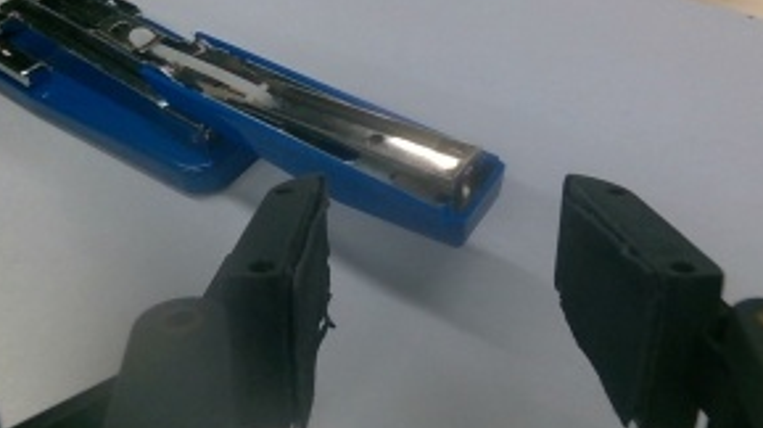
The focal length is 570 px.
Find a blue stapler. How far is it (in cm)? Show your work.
Position in the image: (180, 101)
Edges: (185, 191), (246, 53)
Size in pixels = sqrt((246 - 185)^2 + (191 - 53)^2) = 151 px
Actual size: about 4.7 cm
Depth = focal length * actual size / size in pixels = 570 * 4.7 / 151 = 17.7 cm
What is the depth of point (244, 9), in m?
0.254
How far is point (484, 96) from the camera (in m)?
0.214
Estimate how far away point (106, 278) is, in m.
0.163
